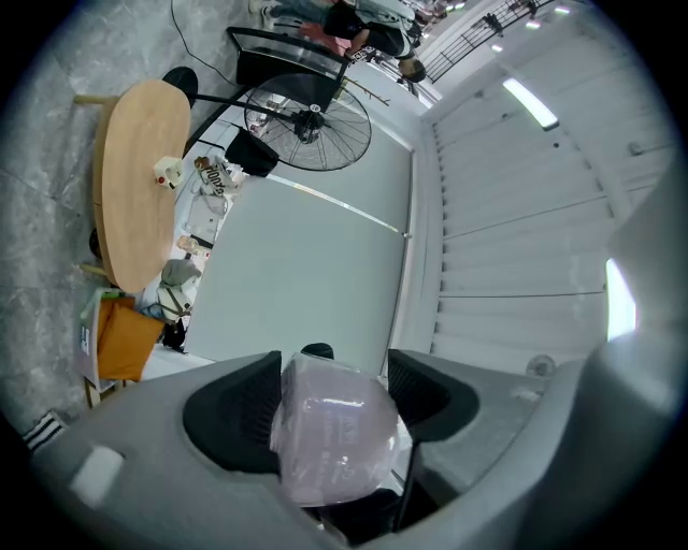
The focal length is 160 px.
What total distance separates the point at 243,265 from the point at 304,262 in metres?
0.54

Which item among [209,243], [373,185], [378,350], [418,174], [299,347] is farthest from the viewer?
[418,174]

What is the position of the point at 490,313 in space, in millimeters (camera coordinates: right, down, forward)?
(1410, 384, 1187)

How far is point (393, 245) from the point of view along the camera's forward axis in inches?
76.04

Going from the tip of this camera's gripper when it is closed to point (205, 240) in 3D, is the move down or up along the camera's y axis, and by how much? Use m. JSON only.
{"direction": "up", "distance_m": 0.319}

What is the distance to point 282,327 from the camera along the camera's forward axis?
52.58 inches

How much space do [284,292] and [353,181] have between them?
1.49 metres

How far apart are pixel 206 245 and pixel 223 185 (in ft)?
1.71

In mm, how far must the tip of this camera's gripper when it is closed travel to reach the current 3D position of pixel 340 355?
1619

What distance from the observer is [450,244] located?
5.825 feet

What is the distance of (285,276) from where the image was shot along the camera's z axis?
1392 mm

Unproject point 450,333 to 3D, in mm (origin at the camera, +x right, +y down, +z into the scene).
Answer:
(1190, 665, 1507)

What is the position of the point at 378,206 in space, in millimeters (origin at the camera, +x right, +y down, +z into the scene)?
(463, -822, 1901)

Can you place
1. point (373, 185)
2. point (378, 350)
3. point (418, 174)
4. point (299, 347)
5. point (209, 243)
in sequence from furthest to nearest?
point (418, 174)
point (373, 185)
point (378, 350)
point (299, 347)
point (209, 243)

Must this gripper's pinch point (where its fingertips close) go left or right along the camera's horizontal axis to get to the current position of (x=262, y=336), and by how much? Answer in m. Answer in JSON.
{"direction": "left", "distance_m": 0.685}

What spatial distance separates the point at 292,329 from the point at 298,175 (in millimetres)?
1545

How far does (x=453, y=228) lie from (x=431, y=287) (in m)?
0.82

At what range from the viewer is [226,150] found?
1047 millimetres

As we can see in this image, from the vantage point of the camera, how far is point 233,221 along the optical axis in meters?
1.25

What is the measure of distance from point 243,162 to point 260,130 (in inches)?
19.19

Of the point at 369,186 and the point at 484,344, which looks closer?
the point at 484,344

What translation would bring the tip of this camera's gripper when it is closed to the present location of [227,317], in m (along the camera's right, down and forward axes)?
(-0.954, 0.318, 1.043)

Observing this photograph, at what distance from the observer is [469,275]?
1481 millimetres

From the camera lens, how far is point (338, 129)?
0.83 m

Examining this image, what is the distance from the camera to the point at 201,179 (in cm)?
92.5

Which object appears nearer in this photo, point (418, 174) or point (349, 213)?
point (349, 213)

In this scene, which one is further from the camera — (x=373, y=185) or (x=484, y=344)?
(x=373, y=185)
